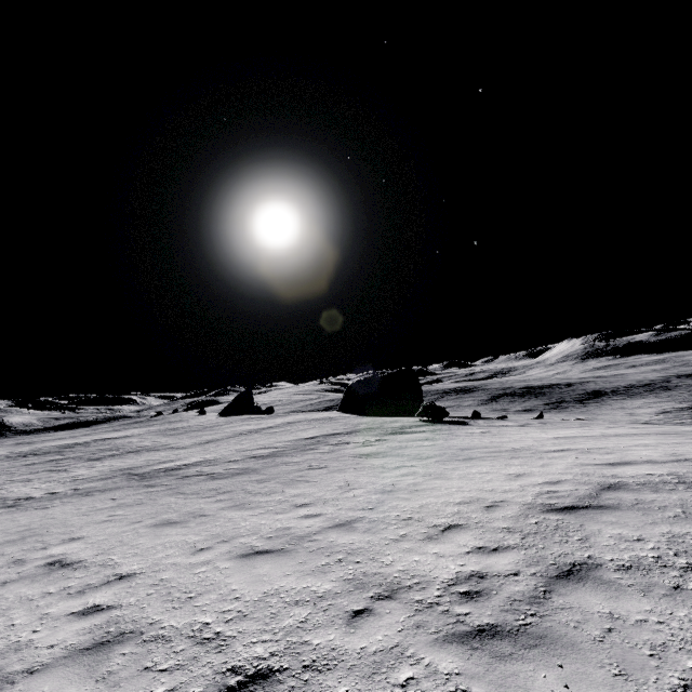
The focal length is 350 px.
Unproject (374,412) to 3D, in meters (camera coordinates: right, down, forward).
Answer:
(3.75, 8.71, 45.31)

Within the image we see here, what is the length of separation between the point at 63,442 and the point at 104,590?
5971cm

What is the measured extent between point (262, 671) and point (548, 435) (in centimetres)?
1693

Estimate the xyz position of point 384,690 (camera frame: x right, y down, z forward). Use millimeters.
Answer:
(331, 2968, 2982)

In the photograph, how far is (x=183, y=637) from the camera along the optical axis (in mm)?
4039

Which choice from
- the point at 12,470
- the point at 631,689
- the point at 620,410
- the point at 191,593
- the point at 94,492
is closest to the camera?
the point at 631,689

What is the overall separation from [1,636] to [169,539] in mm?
3200

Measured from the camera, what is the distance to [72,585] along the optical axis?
5.95 metres

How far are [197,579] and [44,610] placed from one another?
217 centimetres

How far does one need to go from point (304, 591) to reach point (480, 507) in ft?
13.6

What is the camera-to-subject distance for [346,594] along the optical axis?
4.54 metres

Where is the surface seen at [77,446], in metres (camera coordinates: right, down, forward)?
(-33.73, 12.56, 43.44)

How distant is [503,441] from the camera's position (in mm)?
15320

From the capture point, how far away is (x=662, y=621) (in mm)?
3410

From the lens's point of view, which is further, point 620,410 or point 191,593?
point 620,410

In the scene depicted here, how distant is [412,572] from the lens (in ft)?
16.0

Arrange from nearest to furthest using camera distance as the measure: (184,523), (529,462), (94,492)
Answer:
1. (184,523)
2. (529,462)
3. (94,492)

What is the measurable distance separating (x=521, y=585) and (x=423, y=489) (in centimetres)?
484

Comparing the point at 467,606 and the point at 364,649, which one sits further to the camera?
the point at 467,606

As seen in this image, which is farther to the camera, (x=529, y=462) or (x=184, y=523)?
(x=529, y=462)

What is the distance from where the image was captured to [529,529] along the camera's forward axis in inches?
230

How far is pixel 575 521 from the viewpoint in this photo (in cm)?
591

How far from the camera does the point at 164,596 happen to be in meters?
5.10
